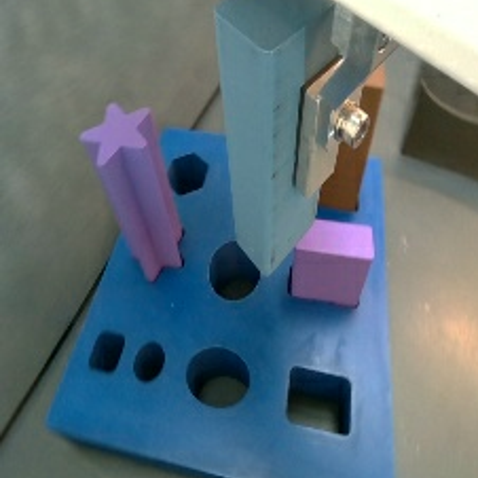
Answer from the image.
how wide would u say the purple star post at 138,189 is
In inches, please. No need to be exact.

Maybe 2 in.

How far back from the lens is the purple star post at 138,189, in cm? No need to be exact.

Estimated at 22 cm.

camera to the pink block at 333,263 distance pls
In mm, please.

226 mm.

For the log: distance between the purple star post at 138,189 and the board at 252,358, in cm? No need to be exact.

About 12 cm.

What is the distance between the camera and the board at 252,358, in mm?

Roughly 240 mm.

